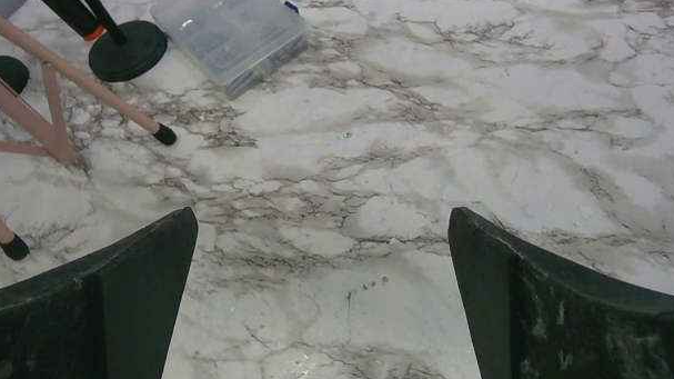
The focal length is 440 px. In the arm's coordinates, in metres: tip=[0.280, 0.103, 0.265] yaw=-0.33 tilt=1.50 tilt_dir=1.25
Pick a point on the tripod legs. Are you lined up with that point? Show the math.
Tripod legs: at (78, 75)
Spot straight below the gripper: (376, 365)
Error right in the image ≈ -0.260 m
Error up in the image ≈ 0.241 m
Image right, in the arm's axes = (cos(yaw), sin(yaw)) = (cos(-0.33), sin(-0.33)) = (0.946, -0.324)
Image up, in the arm's axes = (-sin(yaw), cos(yaw)) = (0.324, 0.946)
Move = error right × image right + error up × image up = -0.260 × (0.946, -0.324) + 0.241 × (0.324, 0.946) = (-0.168, 0.312) m
New position = tip + move = (0.280, 0.103) + (-0.168, 0.312) = (0.112, 0.415) m
Distance to move = √((-0.168)² + 0.312²) = 0.354 m
Lined up (within 0.02 m)? 0.354 ≥ 0.02, so no
